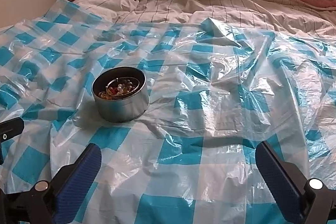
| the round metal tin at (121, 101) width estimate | 8.8 cm |
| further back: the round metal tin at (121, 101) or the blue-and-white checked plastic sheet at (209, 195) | the round metal tin |
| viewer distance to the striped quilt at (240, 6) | 81.9 cm |
